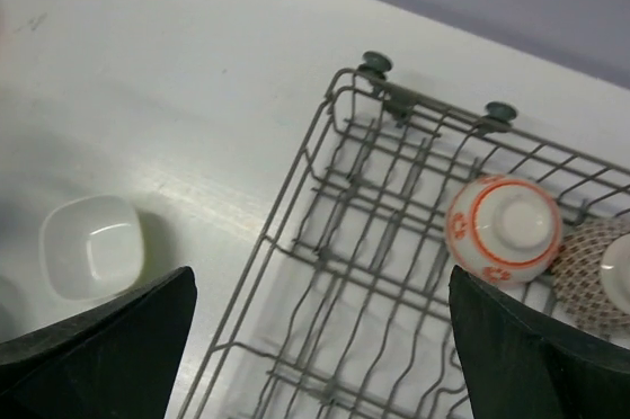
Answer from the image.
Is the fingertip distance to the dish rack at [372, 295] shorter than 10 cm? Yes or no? No
